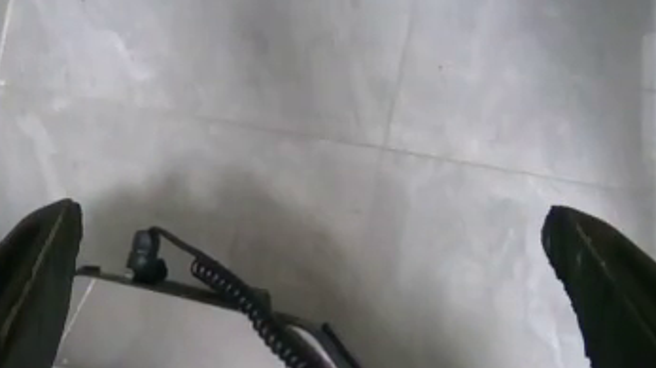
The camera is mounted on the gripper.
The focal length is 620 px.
By my estimate, the spot at (104, 333) is 21 in from the camera.
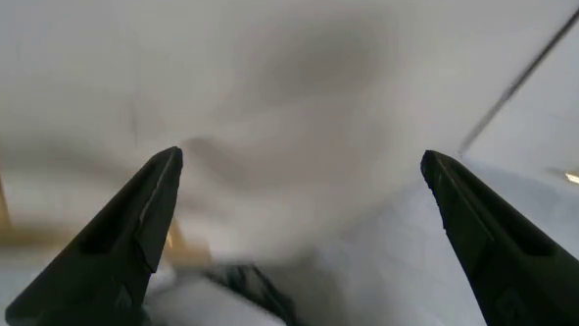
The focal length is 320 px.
By my estimate, the spot at (193, 298) is 20 in from the camera.
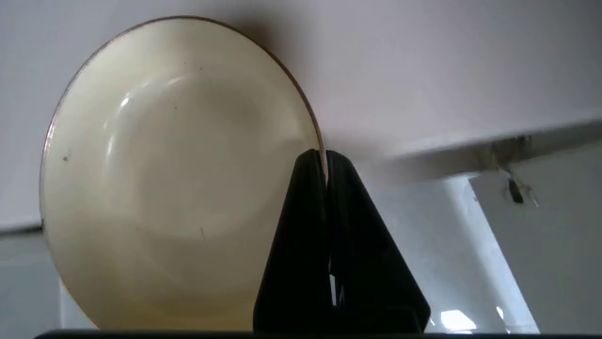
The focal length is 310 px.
By my estimate, the spot at (449, 271) is 20 in from the camera.
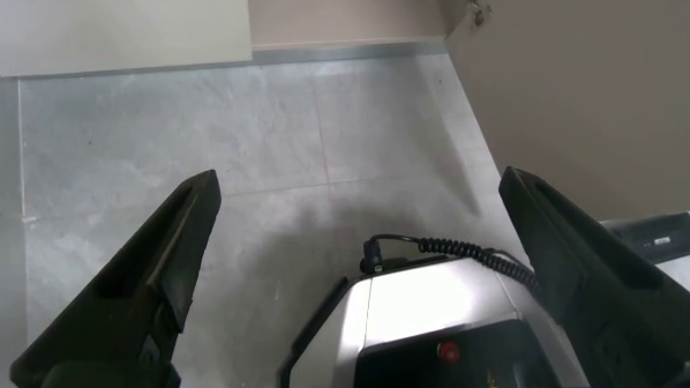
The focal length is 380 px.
By my estimate, the spot at (119, 222) is 27 in from the camera.
